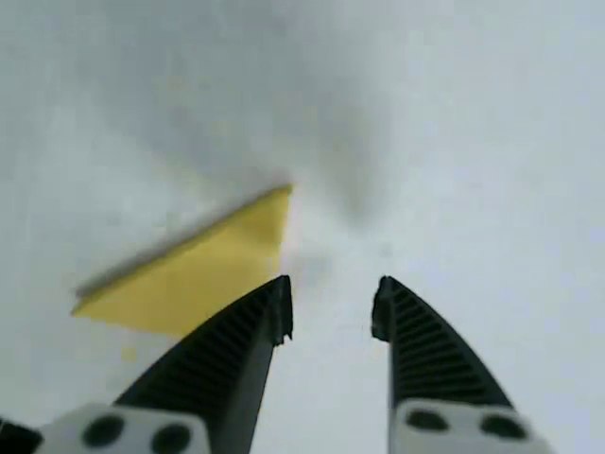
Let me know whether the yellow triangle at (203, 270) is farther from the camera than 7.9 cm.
yes

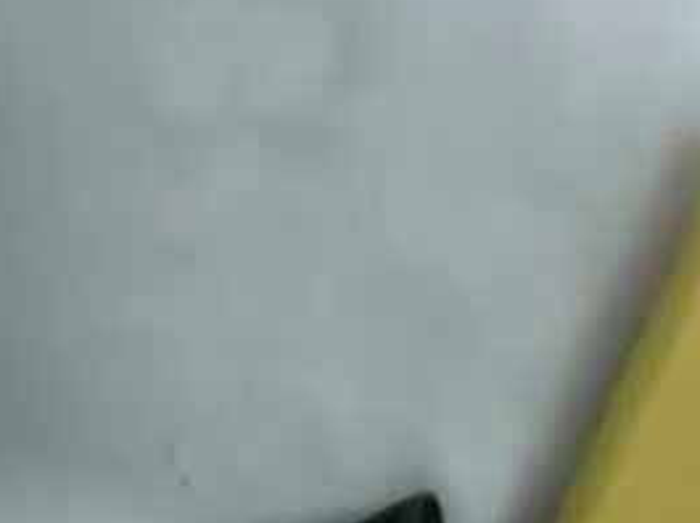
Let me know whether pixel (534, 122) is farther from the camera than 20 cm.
no

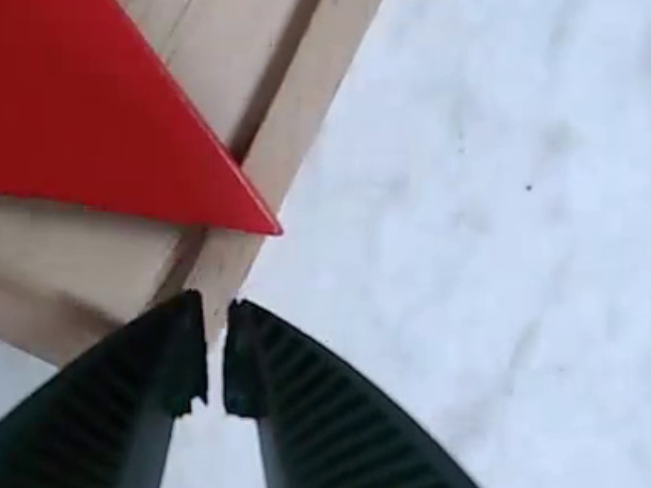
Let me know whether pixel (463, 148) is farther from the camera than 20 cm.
no

